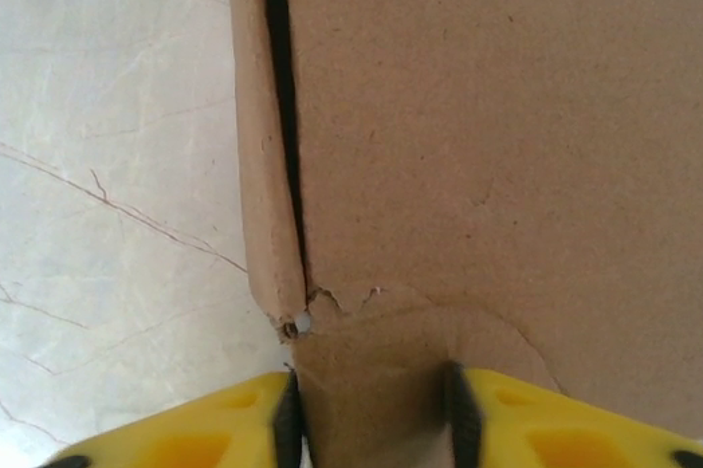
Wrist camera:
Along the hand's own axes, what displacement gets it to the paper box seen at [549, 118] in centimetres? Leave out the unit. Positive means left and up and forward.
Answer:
-3.6, 4.0, 3.7
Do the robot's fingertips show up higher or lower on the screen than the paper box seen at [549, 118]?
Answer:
lower
